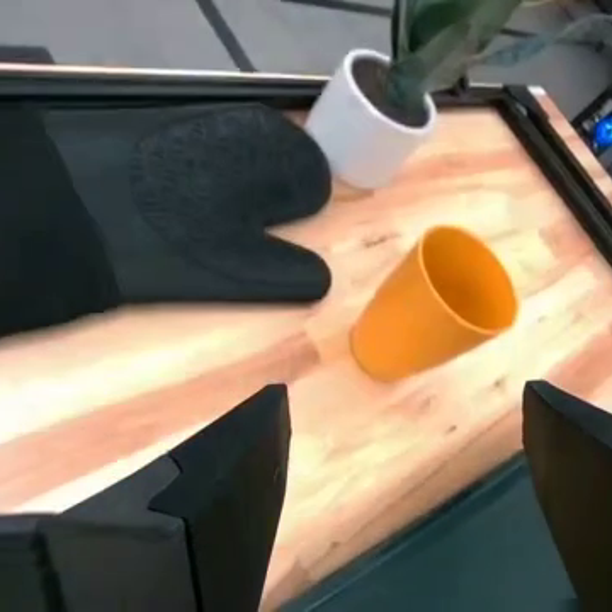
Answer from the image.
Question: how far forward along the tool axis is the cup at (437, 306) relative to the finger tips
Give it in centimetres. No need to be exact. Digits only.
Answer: 20

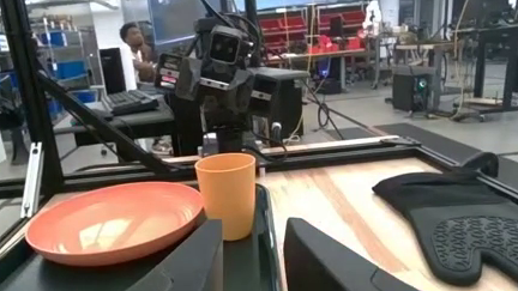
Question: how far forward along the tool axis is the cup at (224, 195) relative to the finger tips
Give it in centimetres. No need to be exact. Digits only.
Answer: 35

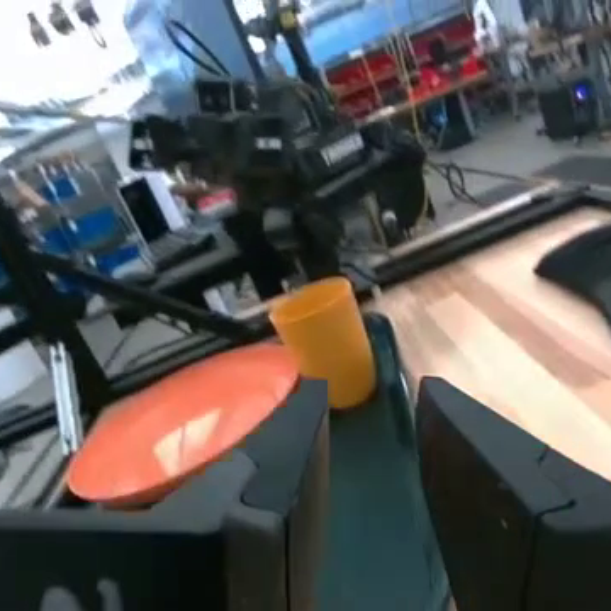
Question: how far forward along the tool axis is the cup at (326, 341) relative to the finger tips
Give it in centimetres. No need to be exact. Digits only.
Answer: 34

